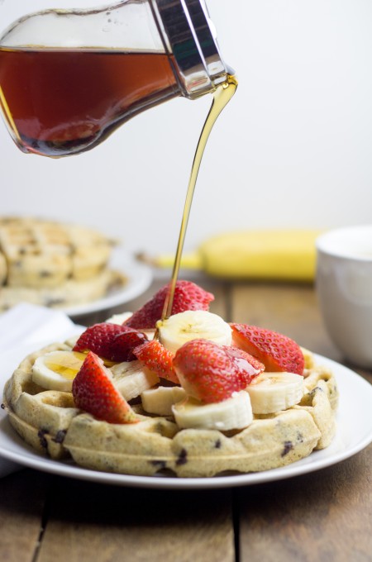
**For my lab report, what is the width of the strawberry slice with red skin near (x=213, y=369)?**
2.5 centimeters

**For my lab report, what is the width of the whole yellow banana?**
3.6 centimeters

**Seen from the camera, which is farther off, the banana slice near (x=215, y=413) or the sliced strawberry near (x=178, y=305)?**
The sliced strawberry

**Of the strawberry slice with red skin near (x=213, y=369) and the whole yellow banana, which sits deeper in the scene?**
The whole yellow banana

**What's your best estimate of how long the sliced strawberry near (x=178, y=305) is?**
4.5 centimeters

